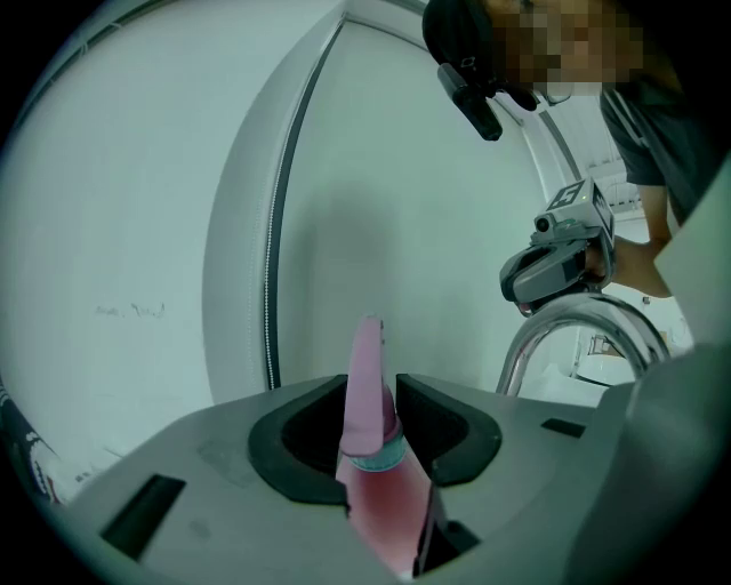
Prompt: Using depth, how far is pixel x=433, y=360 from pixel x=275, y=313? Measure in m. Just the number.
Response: 0.390

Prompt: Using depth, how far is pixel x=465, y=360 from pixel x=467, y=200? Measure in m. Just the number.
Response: 0.513

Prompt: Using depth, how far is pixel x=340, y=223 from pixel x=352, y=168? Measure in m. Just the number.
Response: 0.150

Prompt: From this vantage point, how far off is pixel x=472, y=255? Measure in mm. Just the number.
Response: 478

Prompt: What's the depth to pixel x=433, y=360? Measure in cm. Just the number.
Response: 41.8

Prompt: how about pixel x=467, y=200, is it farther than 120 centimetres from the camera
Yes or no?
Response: no

